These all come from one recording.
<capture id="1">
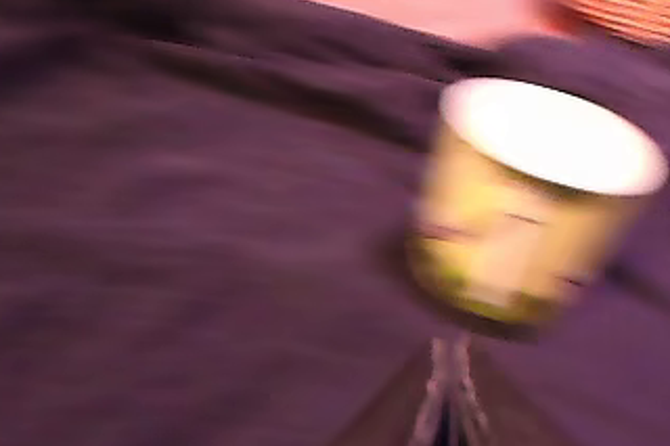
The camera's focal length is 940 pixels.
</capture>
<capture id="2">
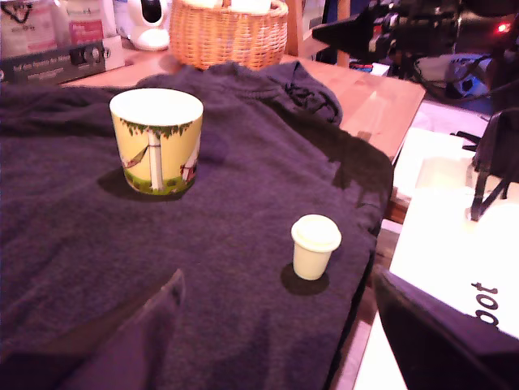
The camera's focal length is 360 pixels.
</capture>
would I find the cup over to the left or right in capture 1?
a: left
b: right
b
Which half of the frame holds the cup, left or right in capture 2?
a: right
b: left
b
